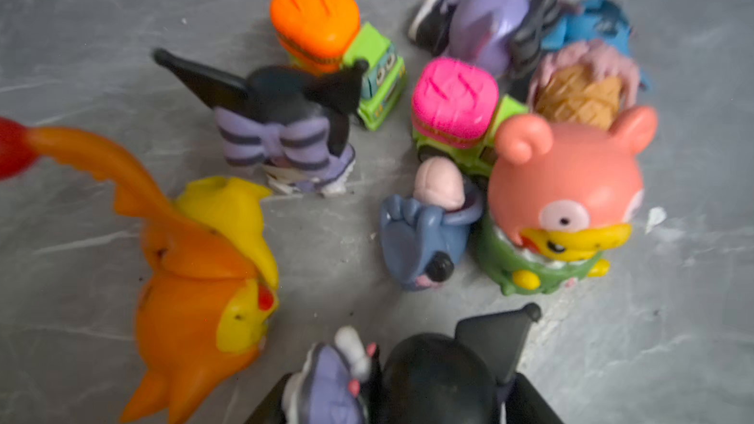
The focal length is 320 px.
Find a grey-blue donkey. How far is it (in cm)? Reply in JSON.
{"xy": [423, 233], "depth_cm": 10.2}
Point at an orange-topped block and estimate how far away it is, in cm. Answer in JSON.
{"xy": [323, 19], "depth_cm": 11.2}
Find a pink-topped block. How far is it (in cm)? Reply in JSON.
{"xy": [452, 96], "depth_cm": 11.2}
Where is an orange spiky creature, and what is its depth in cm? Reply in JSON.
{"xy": [198, 284], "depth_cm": 8.8}
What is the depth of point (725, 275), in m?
0.145
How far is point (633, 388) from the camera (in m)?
0.132
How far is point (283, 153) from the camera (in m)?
0.091
